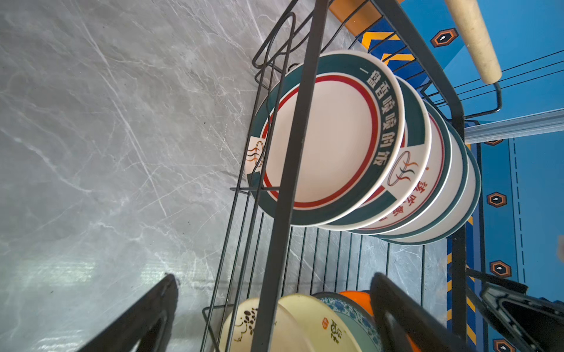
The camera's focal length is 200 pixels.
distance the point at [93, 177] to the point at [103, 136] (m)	0.037
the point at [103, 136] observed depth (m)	0.188
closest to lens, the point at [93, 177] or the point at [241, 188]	point at [93, 177]
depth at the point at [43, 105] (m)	0.167
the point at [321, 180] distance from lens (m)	0.199
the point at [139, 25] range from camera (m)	0.210
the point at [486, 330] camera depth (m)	0.581
